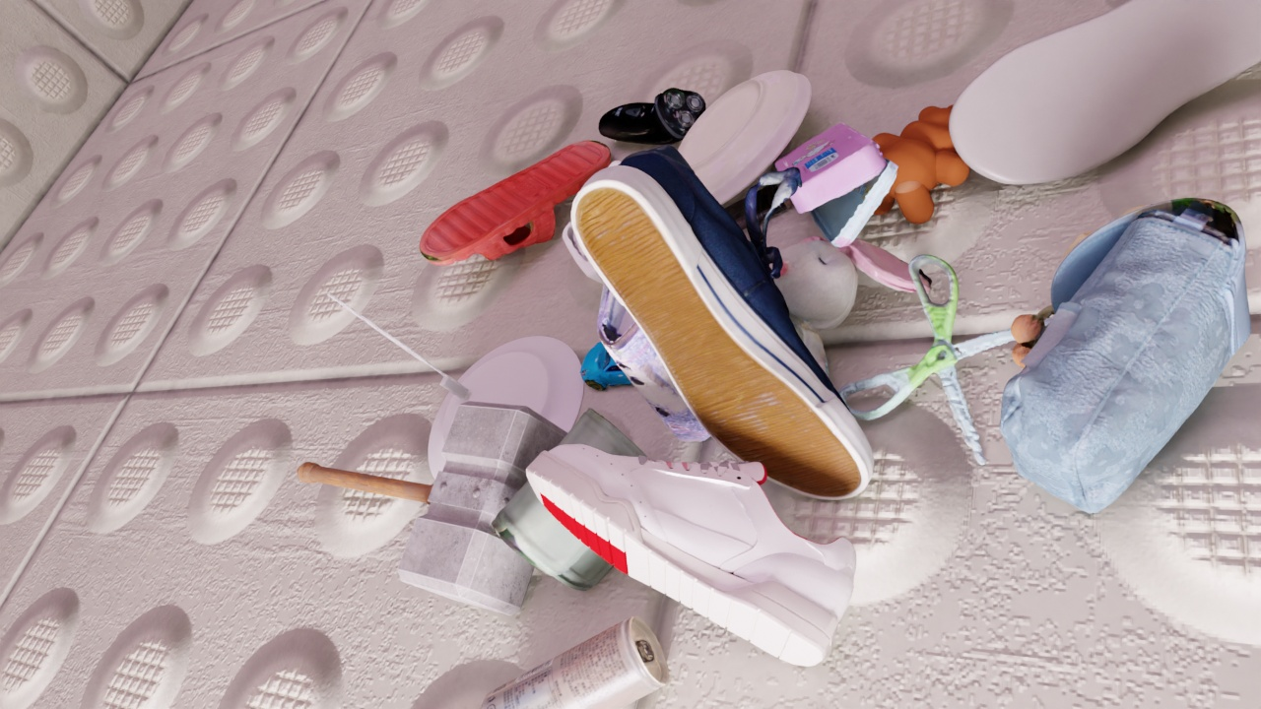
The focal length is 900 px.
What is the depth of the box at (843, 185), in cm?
74.4
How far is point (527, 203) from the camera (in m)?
1.014
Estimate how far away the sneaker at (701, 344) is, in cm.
65.2
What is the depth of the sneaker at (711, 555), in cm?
63.6
